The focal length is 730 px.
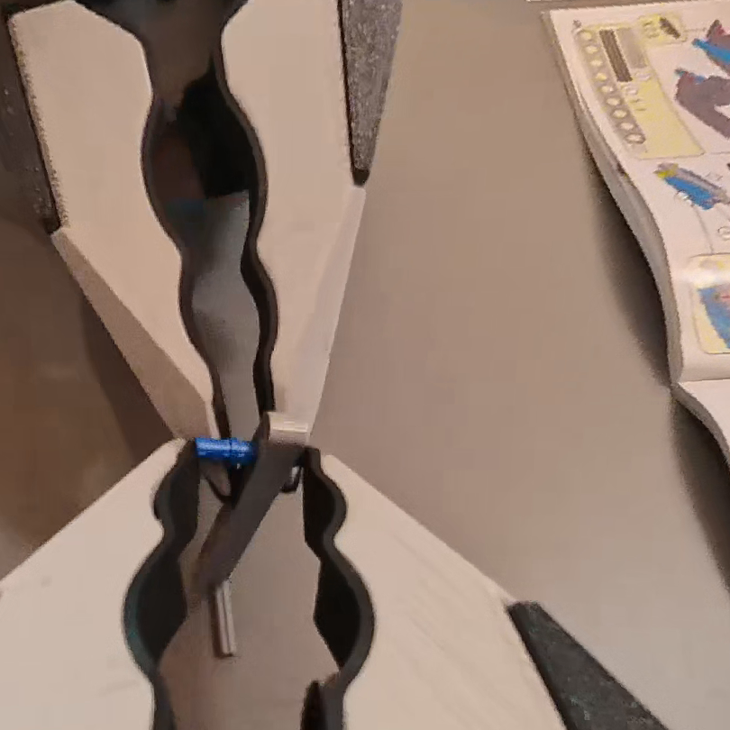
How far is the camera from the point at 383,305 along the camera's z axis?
0.849 ft

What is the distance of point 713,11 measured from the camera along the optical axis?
1.169ft

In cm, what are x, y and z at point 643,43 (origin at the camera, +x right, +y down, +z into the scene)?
(10.5, -11.9, 34.4)

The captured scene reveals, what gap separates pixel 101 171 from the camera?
5.90 inches

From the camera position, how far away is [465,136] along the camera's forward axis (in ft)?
1.019

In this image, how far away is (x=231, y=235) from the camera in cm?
27.4

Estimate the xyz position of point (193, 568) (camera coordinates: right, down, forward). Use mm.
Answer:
(-49, 58, 194)

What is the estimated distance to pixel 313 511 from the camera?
125 mm

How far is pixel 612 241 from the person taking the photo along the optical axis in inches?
11.18

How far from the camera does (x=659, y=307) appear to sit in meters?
0.268

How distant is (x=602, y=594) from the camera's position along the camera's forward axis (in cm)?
20.4
